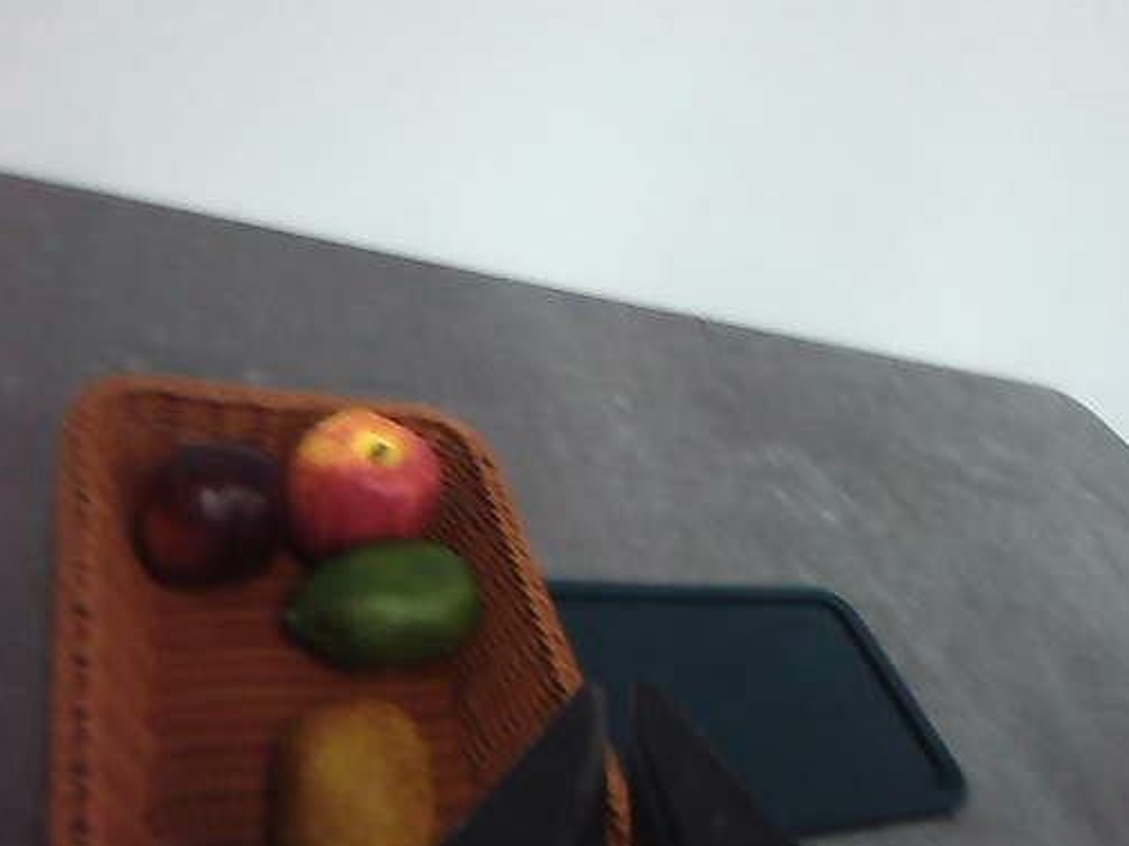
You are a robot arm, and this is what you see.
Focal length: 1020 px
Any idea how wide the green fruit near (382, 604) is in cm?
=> About 5.3 centimetres.
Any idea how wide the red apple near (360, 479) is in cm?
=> About 7.1 centimetres.
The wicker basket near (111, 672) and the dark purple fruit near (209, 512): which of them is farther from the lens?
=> The dark purple fruit is the farther one.
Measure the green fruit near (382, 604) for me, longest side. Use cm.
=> Looks like 8.3 centimetres.
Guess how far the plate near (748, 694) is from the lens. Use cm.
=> 55.9 centimetres.
